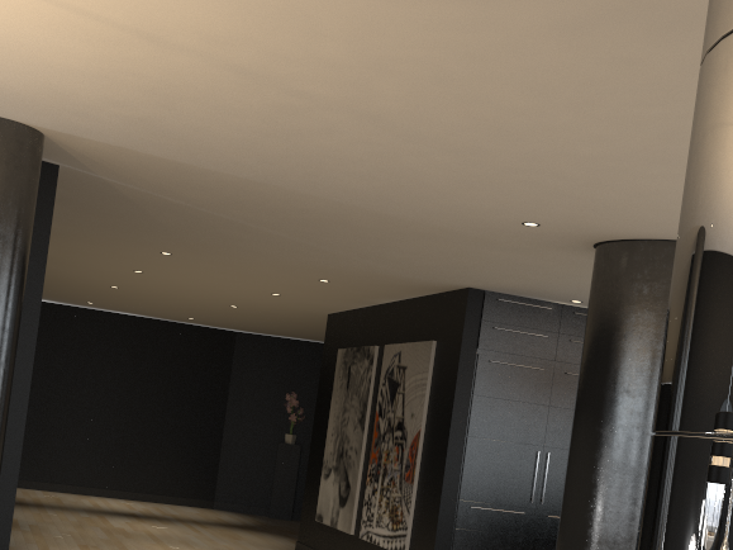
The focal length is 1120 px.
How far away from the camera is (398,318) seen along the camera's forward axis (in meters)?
10.7

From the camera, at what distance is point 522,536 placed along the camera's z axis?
9236 mm

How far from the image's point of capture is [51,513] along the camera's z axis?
12846mm

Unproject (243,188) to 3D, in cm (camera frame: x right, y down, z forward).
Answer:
(-71, -49, 652)

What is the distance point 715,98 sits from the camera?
175 cm

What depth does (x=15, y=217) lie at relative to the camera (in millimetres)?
5579

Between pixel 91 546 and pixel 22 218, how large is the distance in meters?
5.69

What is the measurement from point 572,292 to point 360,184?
3311 millimetres

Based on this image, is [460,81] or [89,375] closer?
[460,81]

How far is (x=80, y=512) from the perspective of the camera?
44.1 ft

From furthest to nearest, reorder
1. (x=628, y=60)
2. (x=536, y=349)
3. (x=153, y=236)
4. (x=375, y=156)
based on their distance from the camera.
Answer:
(x=536, y=349)
(x=153, y=236)
(x=375, y=156)
(x=628, y=60)

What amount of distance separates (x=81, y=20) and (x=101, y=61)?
0.44 m

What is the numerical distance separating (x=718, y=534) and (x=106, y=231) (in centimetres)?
769

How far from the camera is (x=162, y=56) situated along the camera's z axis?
14.2 feet

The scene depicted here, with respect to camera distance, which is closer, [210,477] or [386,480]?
[386,480]

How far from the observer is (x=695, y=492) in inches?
62.1

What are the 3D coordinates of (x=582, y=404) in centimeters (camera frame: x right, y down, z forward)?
(127, 77, 664)

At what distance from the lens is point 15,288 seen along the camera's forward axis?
18.4 ft

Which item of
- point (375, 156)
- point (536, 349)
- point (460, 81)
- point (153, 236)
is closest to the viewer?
point (460, 81)

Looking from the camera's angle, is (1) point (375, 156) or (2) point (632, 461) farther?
(2) point (632, 461)

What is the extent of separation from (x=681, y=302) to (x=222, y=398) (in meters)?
15.4

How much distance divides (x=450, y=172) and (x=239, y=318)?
31.3 ft

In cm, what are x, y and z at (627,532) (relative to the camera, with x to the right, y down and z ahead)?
(147, 145, 628)
